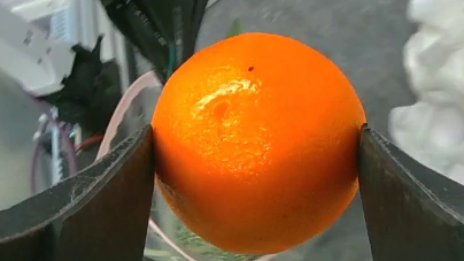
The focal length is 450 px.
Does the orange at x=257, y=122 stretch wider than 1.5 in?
Yep.
